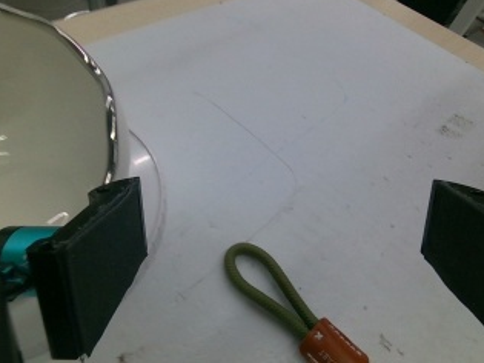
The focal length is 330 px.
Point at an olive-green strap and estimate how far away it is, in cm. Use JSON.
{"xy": [298, 325], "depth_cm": 18.4}
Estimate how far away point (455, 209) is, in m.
0.083
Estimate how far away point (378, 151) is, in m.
0.293
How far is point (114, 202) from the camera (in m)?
0.079
